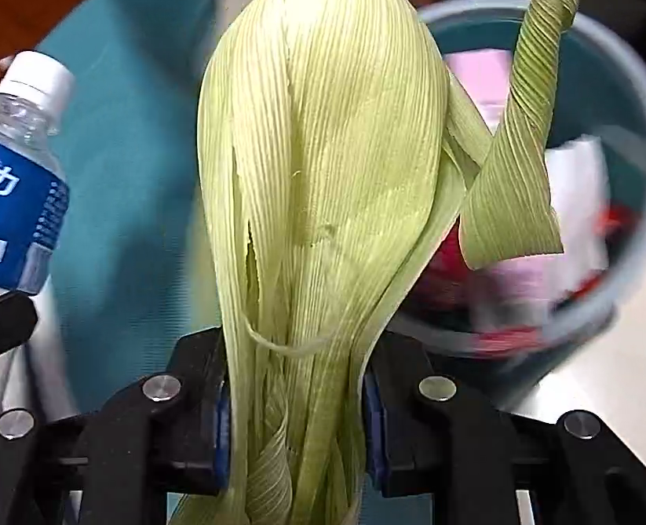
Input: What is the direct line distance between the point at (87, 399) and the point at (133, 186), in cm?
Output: 14 cm.
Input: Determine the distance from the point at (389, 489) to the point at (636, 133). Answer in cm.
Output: 26 cm.
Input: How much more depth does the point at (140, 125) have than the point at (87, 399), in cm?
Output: 5 cm.
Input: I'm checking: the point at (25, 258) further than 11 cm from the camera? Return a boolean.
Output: True
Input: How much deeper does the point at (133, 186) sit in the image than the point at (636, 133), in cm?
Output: 5 cm.
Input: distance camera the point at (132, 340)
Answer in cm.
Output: 25 cm.
